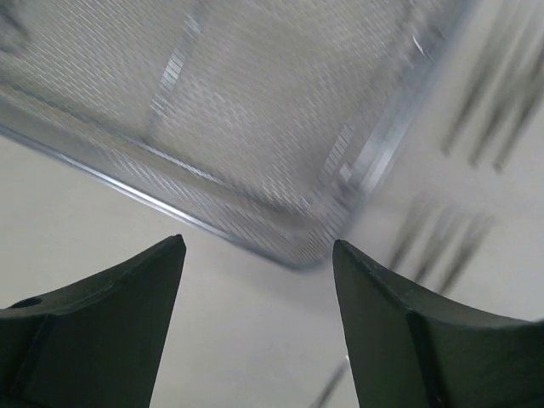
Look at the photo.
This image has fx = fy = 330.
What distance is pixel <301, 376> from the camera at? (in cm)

Roughly 33.5 centimetres from the viewpoint.

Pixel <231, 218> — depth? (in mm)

It's 298 millimetres away.

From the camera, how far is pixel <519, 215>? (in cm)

It's about 29.9 centimetres away.

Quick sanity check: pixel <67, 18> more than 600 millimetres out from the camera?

no

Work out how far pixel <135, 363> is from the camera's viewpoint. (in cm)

Roughly 10.0 centimetres from the viewpoint.

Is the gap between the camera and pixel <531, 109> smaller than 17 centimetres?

no

